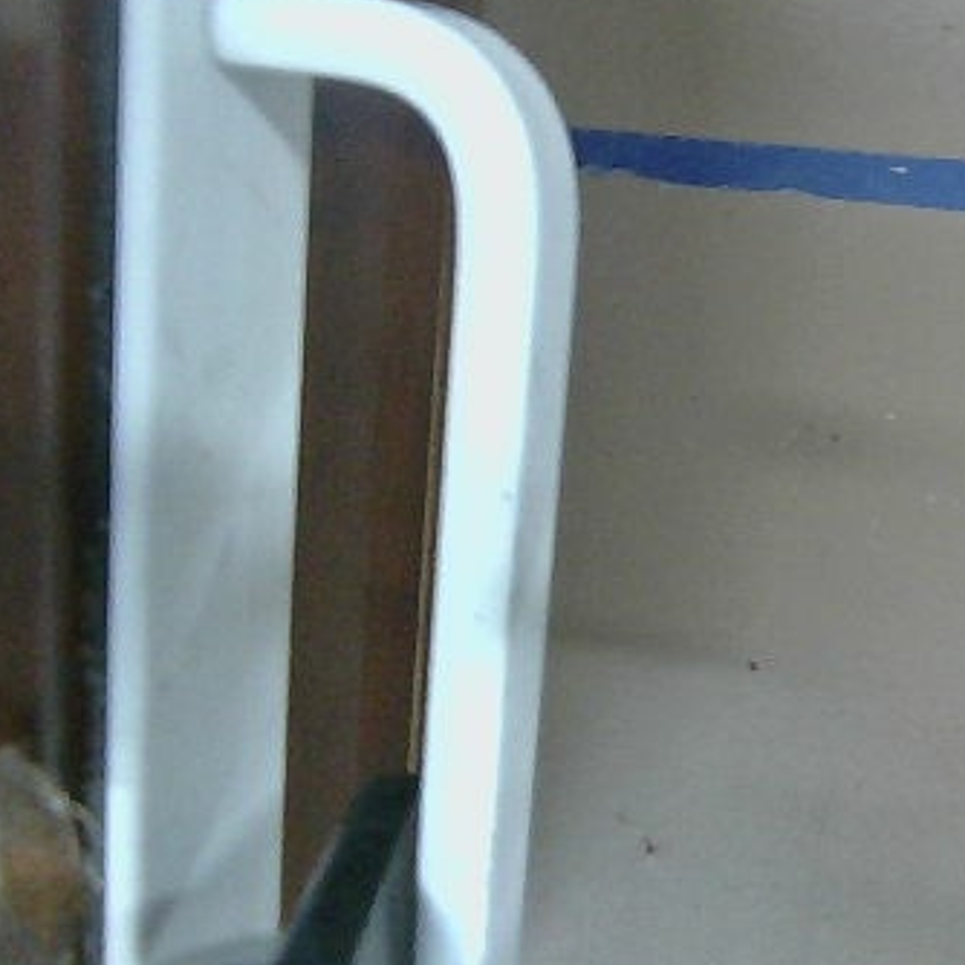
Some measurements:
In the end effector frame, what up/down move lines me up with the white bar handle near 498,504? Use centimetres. 4.7 cm up in the tool frame.
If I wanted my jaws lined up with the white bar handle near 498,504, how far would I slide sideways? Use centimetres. Something like 2.7 cm to the left.
